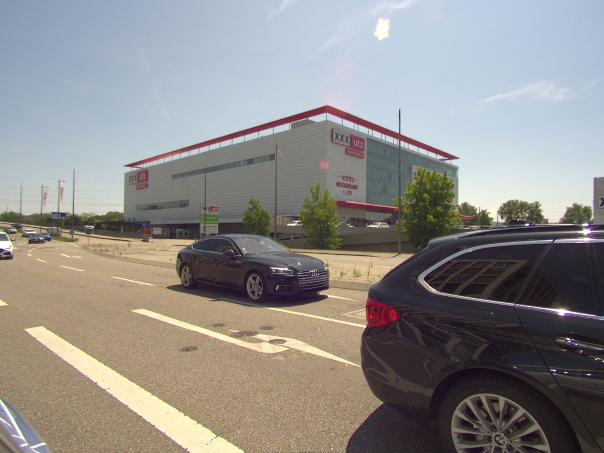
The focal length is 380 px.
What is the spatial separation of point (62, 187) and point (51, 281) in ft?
247

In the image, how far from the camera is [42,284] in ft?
35.0

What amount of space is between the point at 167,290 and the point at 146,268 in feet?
24.5

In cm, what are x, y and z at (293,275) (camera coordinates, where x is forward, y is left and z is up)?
(759, 16, -95)

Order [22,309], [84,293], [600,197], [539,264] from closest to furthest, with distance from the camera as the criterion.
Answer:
[539,264] < [22,309] < [84,293] < [600,197]

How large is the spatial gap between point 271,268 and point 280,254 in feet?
2.31

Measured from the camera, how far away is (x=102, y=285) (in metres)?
10.7

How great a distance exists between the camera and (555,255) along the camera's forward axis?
2084 millimetres

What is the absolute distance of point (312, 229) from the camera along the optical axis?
147 feet

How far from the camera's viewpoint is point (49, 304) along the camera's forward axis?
7.83m

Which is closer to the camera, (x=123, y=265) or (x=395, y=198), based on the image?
(x=123, y=265)

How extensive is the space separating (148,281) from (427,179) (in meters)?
28.5

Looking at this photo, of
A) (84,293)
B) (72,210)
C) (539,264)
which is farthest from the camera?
(72,210)

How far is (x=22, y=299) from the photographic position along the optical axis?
8315mm

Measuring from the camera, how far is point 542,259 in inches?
80.0

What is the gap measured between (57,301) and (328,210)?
3548cm

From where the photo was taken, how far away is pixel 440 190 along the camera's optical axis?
33520 mm

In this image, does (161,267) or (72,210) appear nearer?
(161,267)

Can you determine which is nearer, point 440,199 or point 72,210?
point 440,199

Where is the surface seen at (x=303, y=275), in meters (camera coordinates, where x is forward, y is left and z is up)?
(7.78, -0.04, -0.98)

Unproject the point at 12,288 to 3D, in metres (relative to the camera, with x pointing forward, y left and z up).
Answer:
(9.99, 7.59, -1.59)

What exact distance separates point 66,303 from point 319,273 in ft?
17.1

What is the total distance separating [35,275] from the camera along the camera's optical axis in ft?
43.3
